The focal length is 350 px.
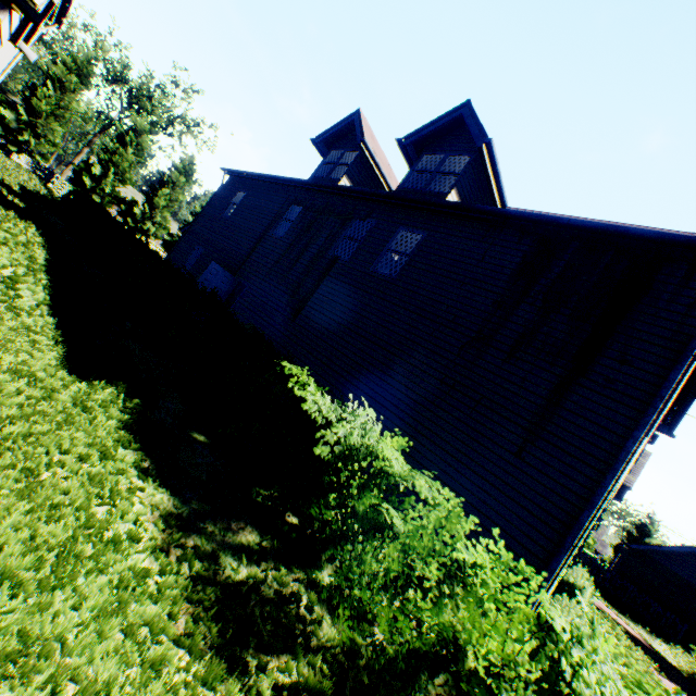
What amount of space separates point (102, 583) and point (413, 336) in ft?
23.7

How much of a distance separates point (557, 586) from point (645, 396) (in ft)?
21.6

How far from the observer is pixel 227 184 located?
61.0 ft

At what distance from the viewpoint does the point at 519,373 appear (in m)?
6.77

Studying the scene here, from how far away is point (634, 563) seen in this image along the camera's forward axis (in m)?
24.5

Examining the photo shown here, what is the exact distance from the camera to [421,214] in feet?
32.9

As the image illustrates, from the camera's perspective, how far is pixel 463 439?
6781 mm

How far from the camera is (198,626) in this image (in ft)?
7.09

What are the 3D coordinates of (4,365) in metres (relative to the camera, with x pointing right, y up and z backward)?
(-2.86, -0.15, -2.90)

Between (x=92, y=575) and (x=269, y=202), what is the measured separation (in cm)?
1539

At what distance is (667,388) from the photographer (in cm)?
541

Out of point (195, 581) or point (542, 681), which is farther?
point (195, 581)

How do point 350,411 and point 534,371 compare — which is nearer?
point 350,411

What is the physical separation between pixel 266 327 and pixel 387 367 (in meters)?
4.92

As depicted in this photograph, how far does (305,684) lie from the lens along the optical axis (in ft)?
6.99

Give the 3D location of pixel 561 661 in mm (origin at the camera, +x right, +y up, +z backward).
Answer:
(1210, -1776, -1970)

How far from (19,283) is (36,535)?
4.29m

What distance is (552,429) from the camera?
609 centimetres

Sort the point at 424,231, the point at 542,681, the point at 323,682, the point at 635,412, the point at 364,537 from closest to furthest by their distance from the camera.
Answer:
1. the point at 542,681
2. the point at 323,682
3. the point at 364,537
4. the point at 635,412
5. the point at 424,231

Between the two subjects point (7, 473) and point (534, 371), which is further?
point (534, 371)

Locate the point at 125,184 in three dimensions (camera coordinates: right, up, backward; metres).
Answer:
(-24.36, 17.93, -38.12)

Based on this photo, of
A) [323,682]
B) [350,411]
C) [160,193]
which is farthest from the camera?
[160,193]

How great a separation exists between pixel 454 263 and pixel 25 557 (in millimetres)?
8730
